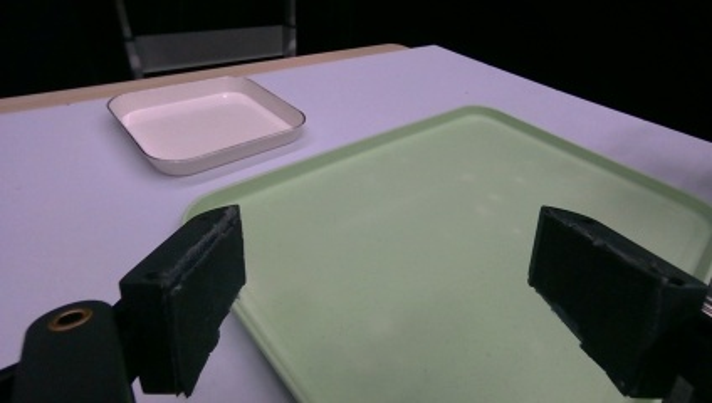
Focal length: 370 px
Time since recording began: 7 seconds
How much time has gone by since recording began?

7 seconds

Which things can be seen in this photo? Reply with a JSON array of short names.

["green tray", "pale pinkish-white dish with a dark rim", "table with a pale top", "black gripper fingers", "grey metal frame in the background"]

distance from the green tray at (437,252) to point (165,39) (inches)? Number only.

70.9

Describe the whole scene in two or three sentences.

A large, empty light green tray lies on a pale tabletop, with a smaller, empty pinkish-white dish behind it to the left. Two black gripper fingers reach in from the left and right sides. The background is very dark, with part of a grey metal frame visible beyond the table.

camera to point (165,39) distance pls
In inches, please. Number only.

63.5

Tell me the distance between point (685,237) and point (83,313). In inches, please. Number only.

15.7

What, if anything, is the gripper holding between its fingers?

The gripper isn't holding anything between its fingers.

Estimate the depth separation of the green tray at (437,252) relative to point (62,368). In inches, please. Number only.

8.2

